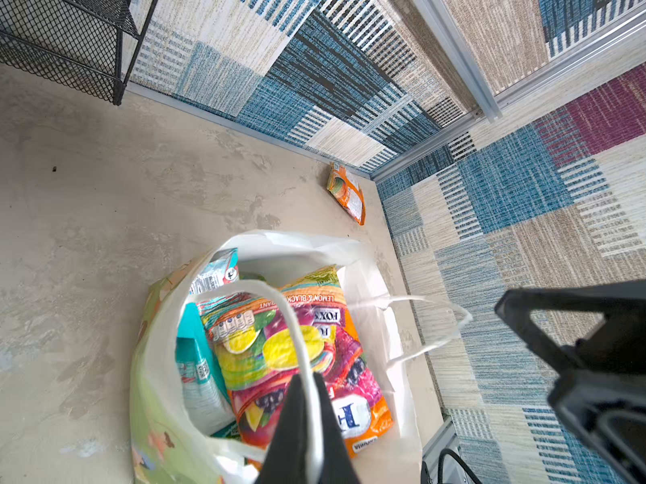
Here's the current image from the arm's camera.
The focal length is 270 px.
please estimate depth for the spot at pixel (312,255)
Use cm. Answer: 27.8 cm
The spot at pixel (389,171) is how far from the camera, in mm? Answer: 953 mm
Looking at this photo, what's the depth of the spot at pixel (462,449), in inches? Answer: 31.5 in
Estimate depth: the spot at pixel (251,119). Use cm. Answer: 59.3 cm
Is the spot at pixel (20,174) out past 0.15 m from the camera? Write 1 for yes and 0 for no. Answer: 1
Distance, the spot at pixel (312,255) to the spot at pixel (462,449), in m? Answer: 0.845 m
